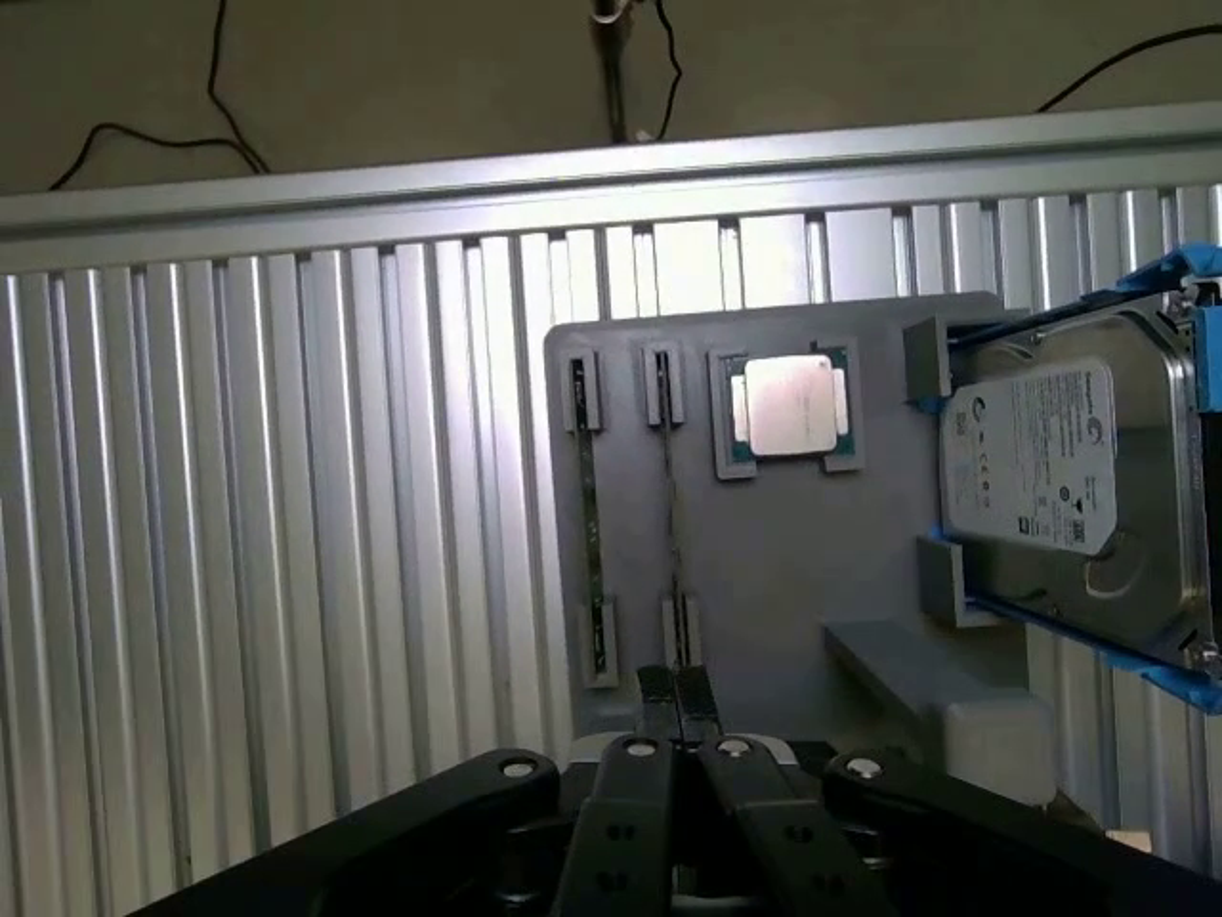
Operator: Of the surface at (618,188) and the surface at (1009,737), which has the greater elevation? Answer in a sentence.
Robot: It's the surface at (1009,737).
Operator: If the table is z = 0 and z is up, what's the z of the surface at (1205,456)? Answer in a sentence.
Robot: It's 154 millimetres up.
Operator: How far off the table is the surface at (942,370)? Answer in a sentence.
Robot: Its height is 44 millimetres.
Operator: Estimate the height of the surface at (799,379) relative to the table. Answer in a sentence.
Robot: It's 21 millimetres up.
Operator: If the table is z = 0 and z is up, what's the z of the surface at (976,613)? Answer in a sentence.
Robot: It's 42 millimetres up.
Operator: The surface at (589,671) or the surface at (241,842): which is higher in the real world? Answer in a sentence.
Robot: It's the surface at (589,671).
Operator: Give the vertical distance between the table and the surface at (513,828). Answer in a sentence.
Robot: Its height is 249 millimetres.
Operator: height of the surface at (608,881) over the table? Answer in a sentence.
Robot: Its height is 273 millimetres.
